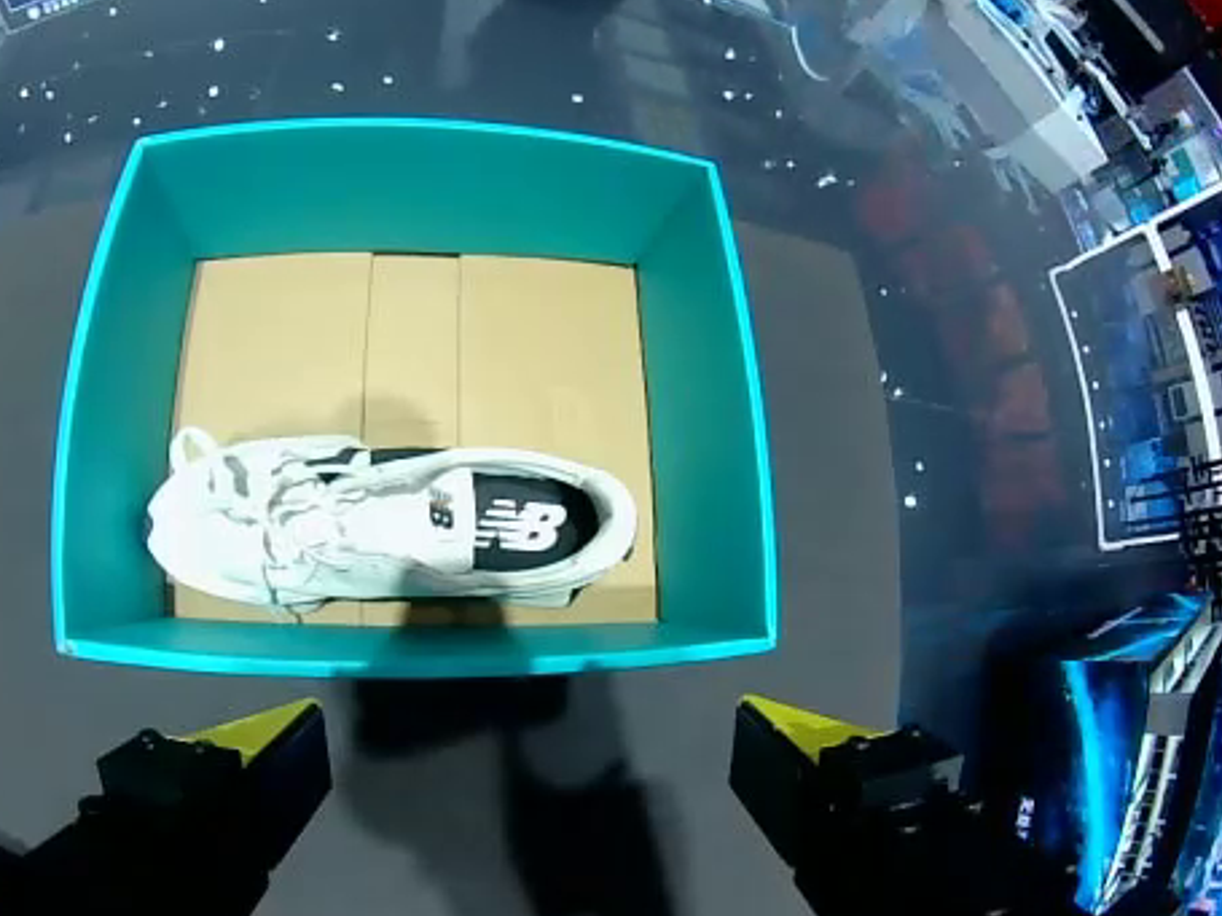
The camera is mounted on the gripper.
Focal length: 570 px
The white shoe appears at a camera distance of 280 mm.
The width of the white shoe is 75 mm.
